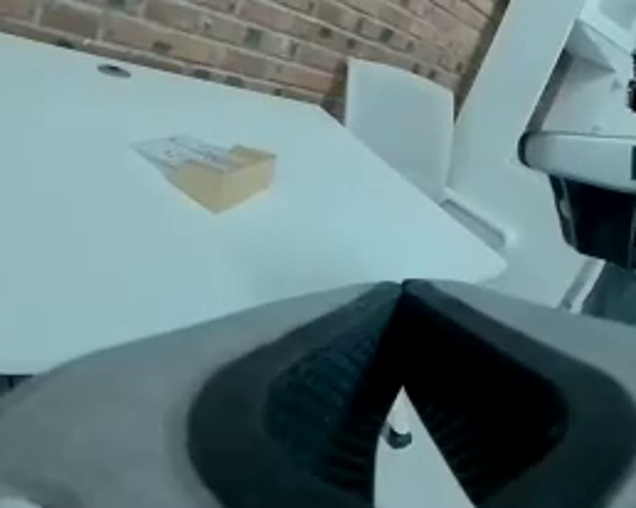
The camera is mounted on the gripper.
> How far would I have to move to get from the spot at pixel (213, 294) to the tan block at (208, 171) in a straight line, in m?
0.135
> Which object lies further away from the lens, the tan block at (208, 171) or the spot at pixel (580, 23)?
spot at pixel (580, 23)
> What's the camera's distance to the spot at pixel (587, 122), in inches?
51.5
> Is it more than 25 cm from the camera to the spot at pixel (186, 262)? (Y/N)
Y
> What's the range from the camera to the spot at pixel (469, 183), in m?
1.143
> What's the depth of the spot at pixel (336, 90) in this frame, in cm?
92.5
